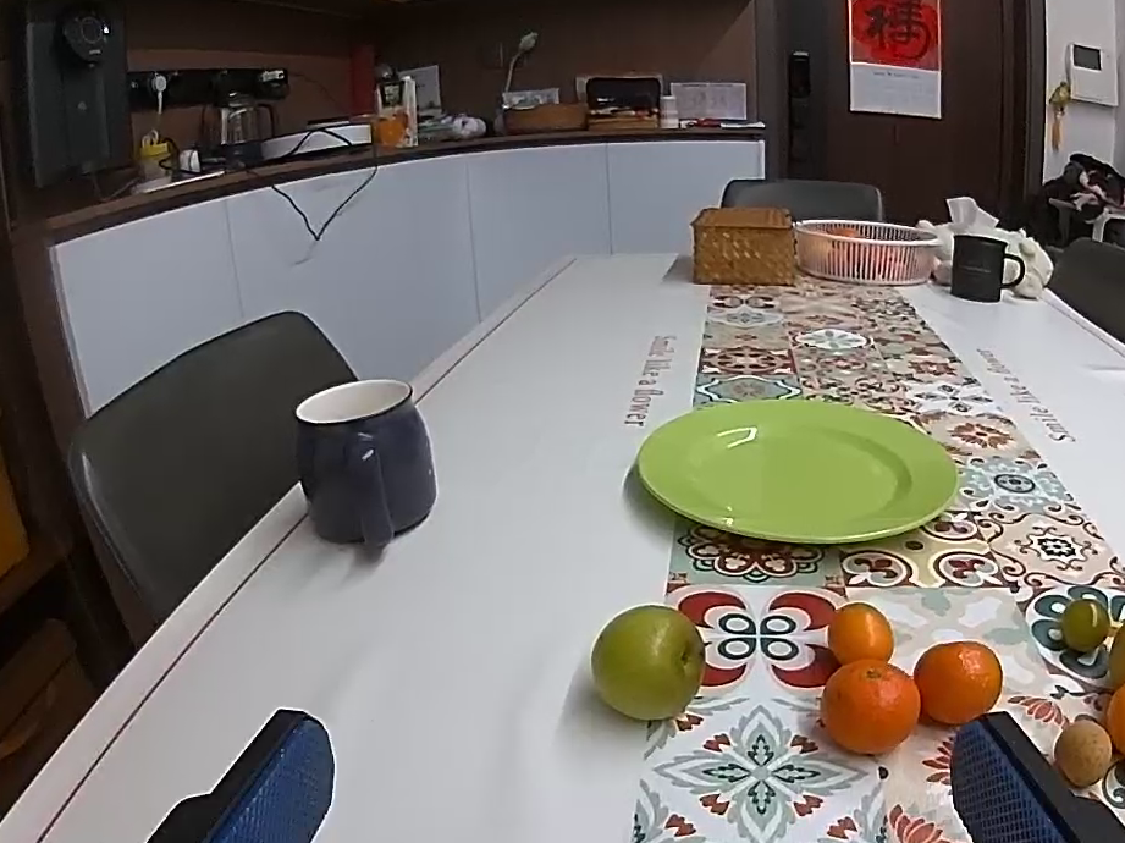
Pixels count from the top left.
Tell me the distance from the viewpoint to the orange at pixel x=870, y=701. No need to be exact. Around 29 centimetres
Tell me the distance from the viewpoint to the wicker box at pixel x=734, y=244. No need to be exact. Around 110 centimetres
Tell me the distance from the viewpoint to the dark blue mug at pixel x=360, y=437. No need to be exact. Around 43 centimetres
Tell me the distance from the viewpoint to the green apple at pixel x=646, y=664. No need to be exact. Around 30 centimetres
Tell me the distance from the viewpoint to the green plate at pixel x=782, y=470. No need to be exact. Around 53 centimetres
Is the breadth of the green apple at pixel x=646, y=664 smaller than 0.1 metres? Yes
